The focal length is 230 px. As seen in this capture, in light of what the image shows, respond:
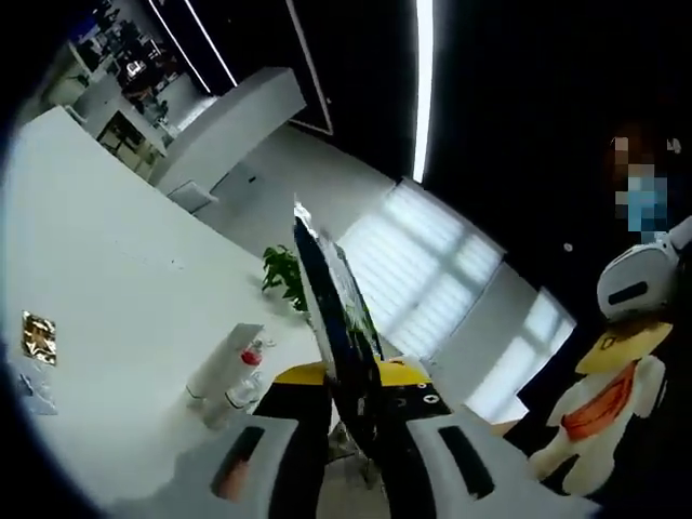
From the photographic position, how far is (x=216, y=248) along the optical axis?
100.0 cm

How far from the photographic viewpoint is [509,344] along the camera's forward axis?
2079 mm

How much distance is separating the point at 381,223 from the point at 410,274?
28.46 inches

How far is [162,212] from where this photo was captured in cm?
67.2

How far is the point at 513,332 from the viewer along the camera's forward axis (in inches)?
83.18

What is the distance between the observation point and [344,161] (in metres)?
3.134

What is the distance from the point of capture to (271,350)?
637 mm

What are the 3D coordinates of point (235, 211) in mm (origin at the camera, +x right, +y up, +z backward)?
(-1722, 708, -3028)

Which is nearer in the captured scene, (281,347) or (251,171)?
(281,347)

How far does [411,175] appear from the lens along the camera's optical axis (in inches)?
112.46

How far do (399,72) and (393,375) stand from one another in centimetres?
268.9

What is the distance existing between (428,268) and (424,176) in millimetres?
1092

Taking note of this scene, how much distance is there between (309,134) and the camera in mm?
3410

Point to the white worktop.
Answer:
(120, 269)

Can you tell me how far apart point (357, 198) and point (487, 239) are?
1.780 metres

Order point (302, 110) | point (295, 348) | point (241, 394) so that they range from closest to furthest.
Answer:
point (241, 394), point (295, 348), point (302, 110)

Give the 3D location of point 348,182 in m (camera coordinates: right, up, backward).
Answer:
(-0.037, 1.053, -3.010)

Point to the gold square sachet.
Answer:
[40,336]

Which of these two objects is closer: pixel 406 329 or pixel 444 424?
pixel 444 424
